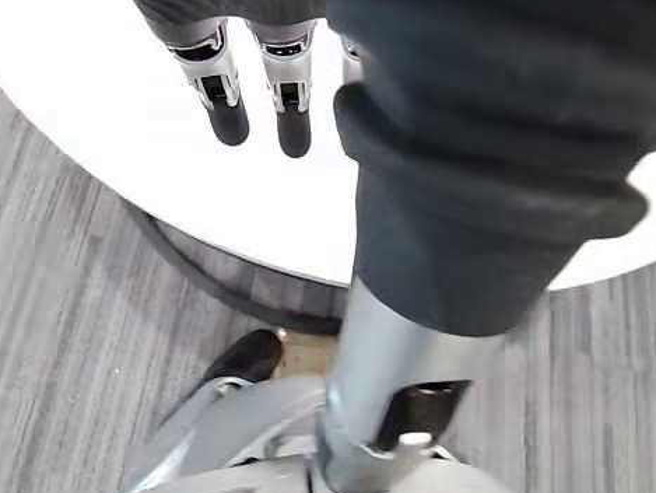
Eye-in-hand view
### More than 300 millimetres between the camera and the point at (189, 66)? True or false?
False

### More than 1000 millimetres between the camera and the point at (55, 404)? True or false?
False

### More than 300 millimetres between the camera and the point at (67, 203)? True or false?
True

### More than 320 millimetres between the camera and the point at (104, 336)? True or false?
True

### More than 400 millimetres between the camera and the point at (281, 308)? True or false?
True

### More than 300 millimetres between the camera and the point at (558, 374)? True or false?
True

